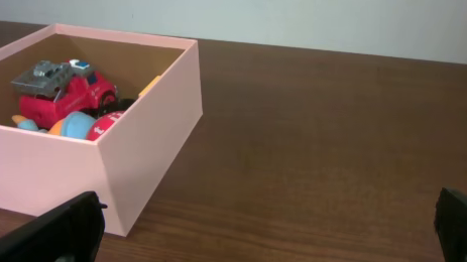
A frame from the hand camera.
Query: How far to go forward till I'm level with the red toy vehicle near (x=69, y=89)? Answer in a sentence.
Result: The fingertips would come level with the red toy vehicle near (x=69, y=89) after a forward move of 24.6 centimeters.
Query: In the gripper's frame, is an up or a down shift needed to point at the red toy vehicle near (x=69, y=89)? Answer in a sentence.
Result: To aim directly at the red toy vehicle near (x=69, y=89), the end effector must shift, in its own frame, down.
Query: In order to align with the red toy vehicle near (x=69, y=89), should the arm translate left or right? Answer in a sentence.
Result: To line up with the red toy vehicle near (x=69, y=89), the gripper must shift left.
